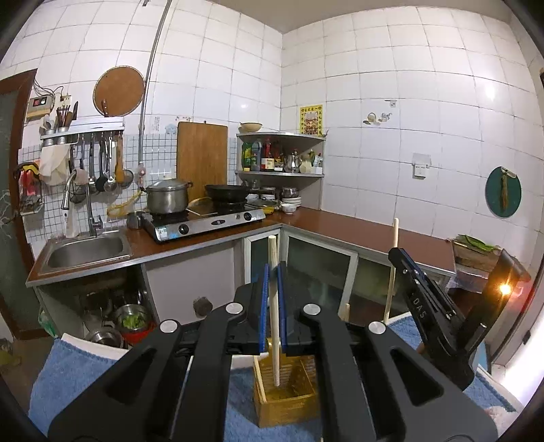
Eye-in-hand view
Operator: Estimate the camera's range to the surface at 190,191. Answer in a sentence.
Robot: The photo places the surface at 190,191 at a depth of 4.8 ft.
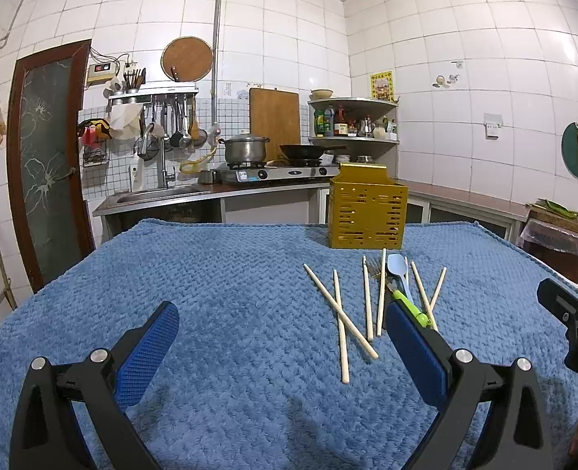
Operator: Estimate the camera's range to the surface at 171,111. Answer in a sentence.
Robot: The photo places the surface at 171,111 at a depth of 4.4 ft.
